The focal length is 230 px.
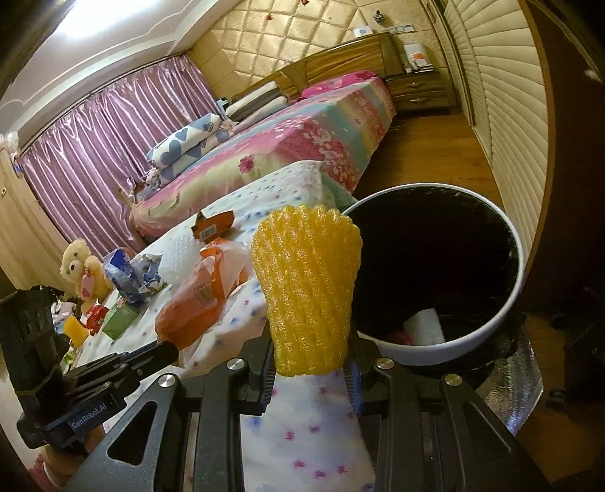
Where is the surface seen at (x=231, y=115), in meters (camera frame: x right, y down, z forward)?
(-0.665, -1.278, 1.698)

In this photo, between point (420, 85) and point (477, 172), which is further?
point (420, 85)

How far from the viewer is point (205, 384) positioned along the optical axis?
0.213ft

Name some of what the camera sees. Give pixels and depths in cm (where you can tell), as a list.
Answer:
- yellow foam fruit net [306,287]
- white-rimmed black trash bin [469,340]: 11.4 cm
- teddy bear [81,265]
- white roll [425,325]: 26.6 cm

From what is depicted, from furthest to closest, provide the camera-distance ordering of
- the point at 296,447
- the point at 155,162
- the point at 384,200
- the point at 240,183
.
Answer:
1. the point at 155,162
2. the point at 240,183
3. the point at 384,200
4. the point at 296,447

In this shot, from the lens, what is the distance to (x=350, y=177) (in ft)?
2.95

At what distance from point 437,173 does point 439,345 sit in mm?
1180

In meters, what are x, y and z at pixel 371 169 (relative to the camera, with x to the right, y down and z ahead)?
(0.378, -0.539, 1.279)

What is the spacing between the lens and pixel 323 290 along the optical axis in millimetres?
86

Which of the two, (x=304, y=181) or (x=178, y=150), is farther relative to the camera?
(x=178, y=150)

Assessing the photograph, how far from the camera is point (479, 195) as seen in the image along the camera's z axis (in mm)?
186

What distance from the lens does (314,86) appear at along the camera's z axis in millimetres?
1727

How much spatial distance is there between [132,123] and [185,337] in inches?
118.91

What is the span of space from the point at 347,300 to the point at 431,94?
226.1 centimetres

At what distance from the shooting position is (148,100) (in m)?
1.85

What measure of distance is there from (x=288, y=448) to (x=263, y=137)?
34.45 inches

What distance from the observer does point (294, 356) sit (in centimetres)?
8.2

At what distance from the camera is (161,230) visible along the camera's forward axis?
1335 millimetres
